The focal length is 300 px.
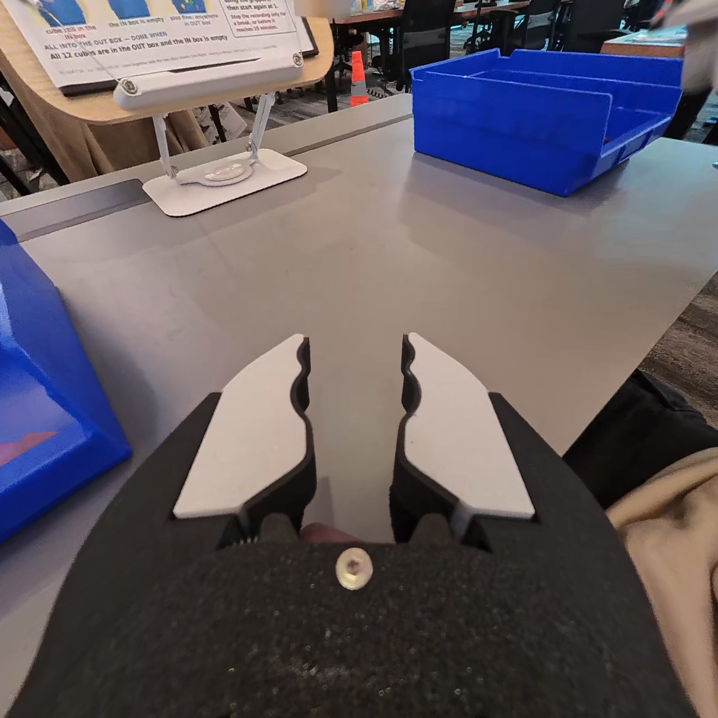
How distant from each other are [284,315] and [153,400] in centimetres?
12.0

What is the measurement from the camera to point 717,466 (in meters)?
0.264

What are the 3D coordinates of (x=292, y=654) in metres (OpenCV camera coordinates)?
(-0.009, 0.040, 0.040)

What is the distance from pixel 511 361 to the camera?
22.6 cm

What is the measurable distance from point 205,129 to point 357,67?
110.4 cm

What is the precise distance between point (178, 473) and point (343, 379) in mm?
160

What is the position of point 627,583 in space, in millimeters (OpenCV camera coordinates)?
(45, 38, 51)

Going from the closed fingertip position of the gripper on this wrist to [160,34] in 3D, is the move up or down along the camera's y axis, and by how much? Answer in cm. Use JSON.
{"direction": "up", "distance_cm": 31.7}

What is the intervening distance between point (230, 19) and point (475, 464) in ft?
1.658

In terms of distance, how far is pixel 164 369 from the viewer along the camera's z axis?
0.239m

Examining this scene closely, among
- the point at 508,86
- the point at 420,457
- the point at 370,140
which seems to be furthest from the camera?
the point at 370,140

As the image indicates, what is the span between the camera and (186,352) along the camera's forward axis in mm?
250

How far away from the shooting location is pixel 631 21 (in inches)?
137.74

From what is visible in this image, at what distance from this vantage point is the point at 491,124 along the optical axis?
0.392 meters

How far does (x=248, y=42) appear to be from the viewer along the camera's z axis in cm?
34.3

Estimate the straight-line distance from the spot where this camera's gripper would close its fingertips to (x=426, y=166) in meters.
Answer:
0.452

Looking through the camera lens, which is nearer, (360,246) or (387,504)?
(387,504)

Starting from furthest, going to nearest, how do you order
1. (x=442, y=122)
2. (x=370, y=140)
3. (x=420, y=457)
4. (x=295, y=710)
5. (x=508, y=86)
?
1. (x=370, y=140)
2. (x=442, y=122)
3. (x=508, y=86)
4. (x=420, y=457)
5. (x=295, y=710)

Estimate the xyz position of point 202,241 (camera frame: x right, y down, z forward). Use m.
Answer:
(-0.189, -0.141, 0.363)

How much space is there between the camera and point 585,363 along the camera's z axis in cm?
22.1

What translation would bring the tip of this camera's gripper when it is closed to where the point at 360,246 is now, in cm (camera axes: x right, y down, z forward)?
(0.3, -11.6, 19.3)

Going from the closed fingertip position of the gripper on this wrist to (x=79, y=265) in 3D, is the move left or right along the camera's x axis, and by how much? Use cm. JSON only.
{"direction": "left", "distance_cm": 31.9}

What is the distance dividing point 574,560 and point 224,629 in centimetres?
5.8

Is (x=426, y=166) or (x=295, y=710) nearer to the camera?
(x=295, y=710)

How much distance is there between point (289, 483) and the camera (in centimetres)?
6.7

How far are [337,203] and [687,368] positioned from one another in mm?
1353

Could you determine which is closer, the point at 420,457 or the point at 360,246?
the point at 420,457
